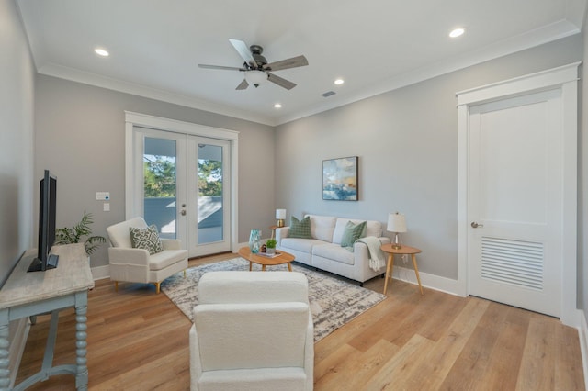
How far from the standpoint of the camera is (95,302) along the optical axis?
2902 mm

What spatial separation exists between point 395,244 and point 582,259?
5.58ft

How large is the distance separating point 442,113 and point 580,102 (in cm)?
120

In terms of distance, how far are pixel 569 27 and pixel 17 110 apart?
5.19m

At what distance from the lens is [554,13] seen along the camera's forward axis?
230cm

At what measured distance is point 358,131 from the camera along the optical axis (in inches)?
167

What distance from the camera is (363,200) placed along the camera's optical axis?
4.20 m

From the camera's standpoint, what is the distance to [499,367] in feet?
6.14

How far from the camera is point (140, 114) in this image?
4.00 m

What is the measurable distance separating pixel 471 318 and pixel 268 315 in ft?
7.99

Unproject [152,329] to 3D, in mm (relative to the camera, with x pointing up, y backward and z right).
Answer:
(-1273, -2371, -1352)

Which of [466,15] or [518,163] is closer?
[466,15]

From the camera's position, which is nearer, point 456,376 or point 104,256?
point 456,376

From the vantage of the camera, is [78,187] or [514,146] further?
[78,187]

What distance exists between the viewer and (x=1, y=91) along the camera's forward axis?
5.57 feet

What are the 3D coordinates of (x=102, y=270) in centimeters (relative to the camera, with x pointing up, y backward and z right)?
(-111, -369, -284)

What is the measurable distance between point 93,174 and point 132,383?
3.11 metres

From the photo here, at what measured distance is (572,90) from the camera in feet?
7.92

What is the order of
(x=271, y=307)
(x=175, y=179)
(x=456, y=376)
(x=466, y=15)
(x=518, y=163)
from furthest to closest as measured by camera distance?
(x=175, y=179)
(x=518, y=163)
(x=466, y=15)
(x=456, y=376)
(x=271, y=307)

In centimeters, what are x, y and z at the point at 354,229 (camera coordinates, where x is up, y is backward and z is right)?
(-51, -380, 92)

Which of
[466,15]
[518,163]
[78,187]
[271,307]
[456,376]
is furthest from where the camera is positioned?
[78,187]

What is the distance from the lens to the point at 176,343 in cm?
215

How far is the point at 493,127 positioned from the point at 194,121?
4578mm
